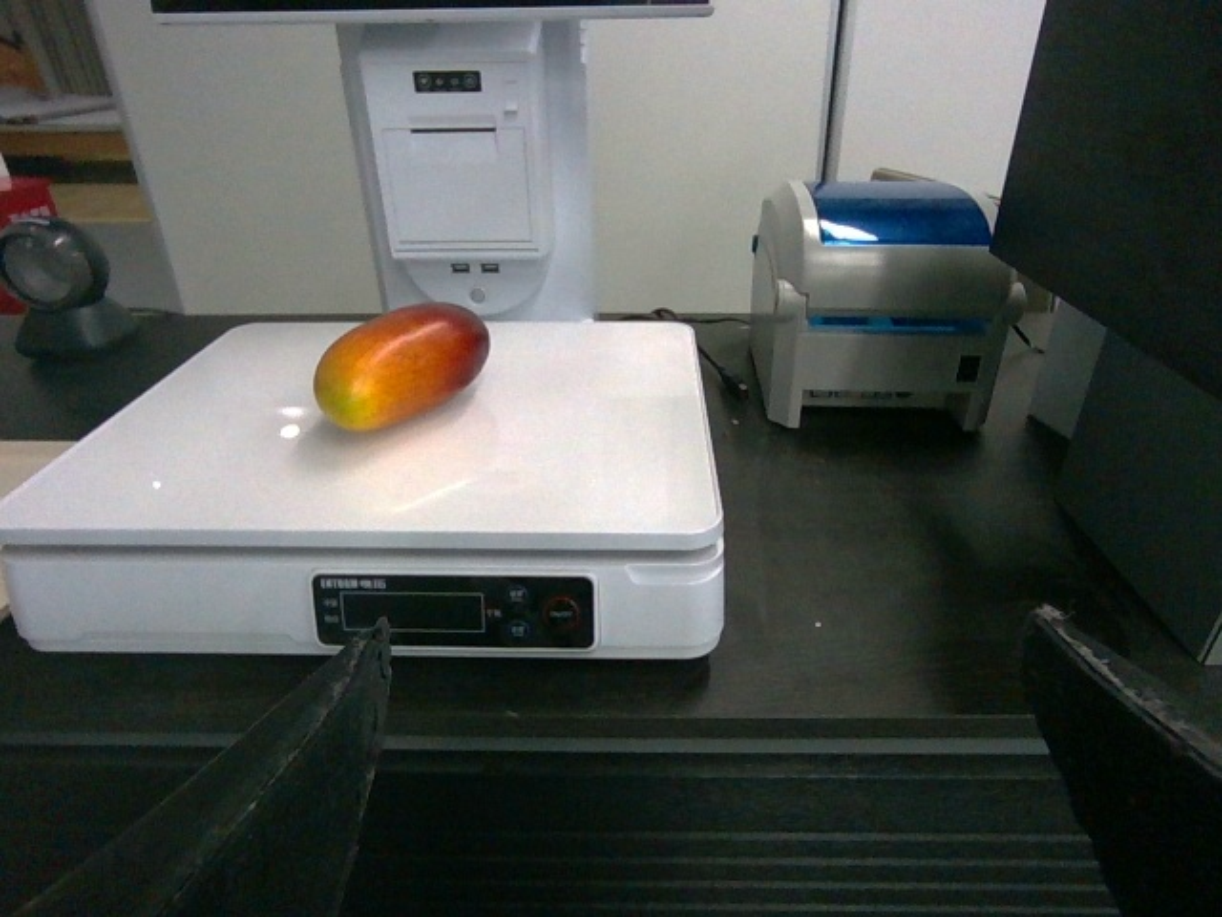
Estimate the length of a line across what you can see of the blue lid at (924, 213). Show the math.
Physical span ≈ 12.0 cm
Edge pixels: (818, 213), (982, 213)
Apparent span = 982 - 818 = 164 px
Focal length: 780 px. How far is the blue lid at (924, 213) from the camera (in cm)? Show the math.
Distance = focal length · physical span / apparent span = 780 · 12.0 / 164 = 57.1 cm
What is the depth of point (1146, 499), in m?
0.437
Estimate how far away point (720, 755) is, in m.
0.379
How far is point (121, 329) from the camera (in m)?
0.806
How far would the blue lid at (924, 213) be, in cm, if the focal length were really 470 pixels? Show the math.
Distance = focal length · physical span / apparent span = 470 · 12.0 / 164 = 34.4 cm
